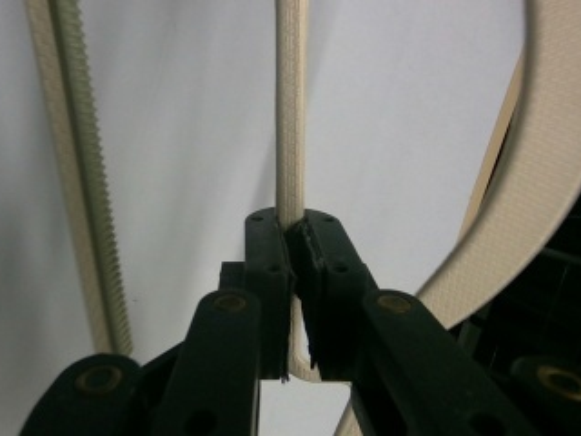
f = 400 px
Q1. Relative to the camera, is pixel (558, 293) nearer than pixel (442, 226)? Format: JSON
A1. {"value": false}

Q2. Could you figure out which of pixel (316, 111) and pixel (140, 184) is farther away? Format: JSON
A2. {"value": "pixel (316, 111)"}

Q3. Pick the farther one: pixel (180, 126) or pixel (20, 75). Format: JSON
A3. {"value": "pixel (180, 126)"}

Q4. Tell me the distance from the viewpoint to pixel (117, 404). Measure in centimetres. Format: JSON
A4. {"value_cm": 4.8}

